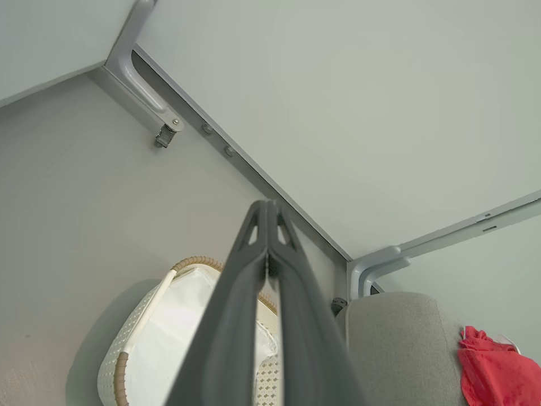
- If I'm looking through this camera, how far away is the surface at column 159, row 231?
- It's roughly 23.6 inches from the lens.
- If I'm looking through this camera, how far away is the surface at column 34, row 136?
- It's roughly 19.7 inches from the lens.
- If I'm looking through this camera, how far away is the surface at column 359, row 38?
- It's roughly 24.0 inches from the lens.
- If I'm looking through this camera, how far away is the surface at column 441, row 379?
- It's roughly 20.4 inches from the lens.
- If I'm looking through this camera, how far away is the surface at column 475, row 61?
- It's roughly 23.0 inches from the lens.
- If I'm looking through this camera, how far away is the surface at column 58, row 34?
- It's roughly 16.4 inches from the lens.
